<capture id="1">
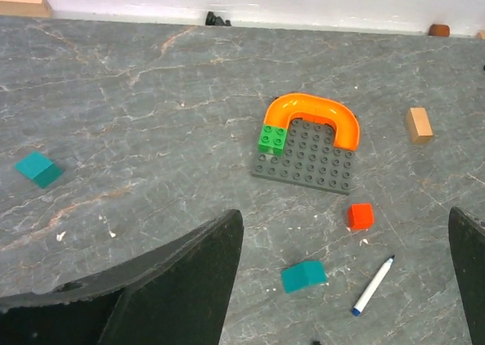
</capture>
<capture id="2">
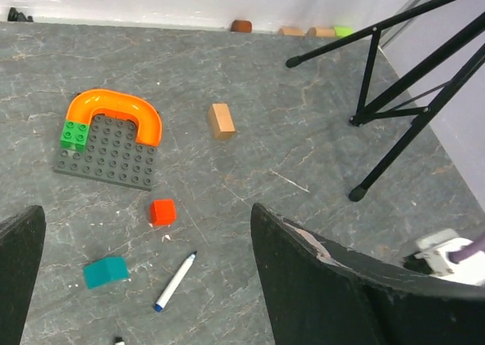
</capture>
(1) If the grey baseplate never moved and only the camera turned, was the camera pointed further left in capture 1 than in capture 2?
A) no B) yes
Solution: B) yes
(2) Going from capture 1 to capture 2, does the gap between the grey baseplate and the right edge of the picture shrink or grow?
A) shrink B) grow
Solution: B) grow
